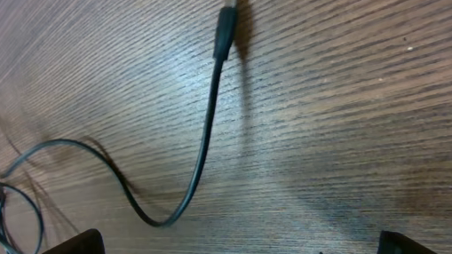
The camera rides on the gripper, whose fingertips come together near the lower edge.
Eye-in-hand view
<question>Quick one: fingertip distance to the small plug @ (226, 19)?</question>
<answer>0.089 m</answer>
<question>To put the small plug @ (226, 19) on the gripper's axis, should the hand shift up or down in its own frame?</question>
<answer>up</answer>
